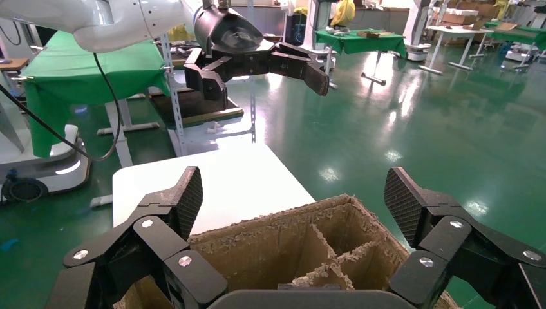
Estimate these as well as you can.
Not the pixel distance, the real one: how far is the spot at <523, 127> from the spot at <361, 78>? Round it.
Answer:
Somewhere around 2.1m.
Now determine: the spot at <389, 40> or the spot at <523, 127>, which is farther from the camera?
Answer:
I think the spot at <389, 40>.
Quick one: depth of the spot at <35, 154>? Round it.
Answer:
It's 1.2m away.
Guess how far the spot at <522, 223> is from the lens. Round it.
Answer:
Roughly 1.9m.
depth of the spot at <361, 78>
Round it.
Answer:
It's about 4.4m away.
I want to know how far the spot at <35, 154> is from the spot at <522, 223>. Round it.
Answer:
Somewhere around 2.9m.
Is the spot at <357, 56> farther from the camera than the spot at <380, 123>?
Answer:
Yes.
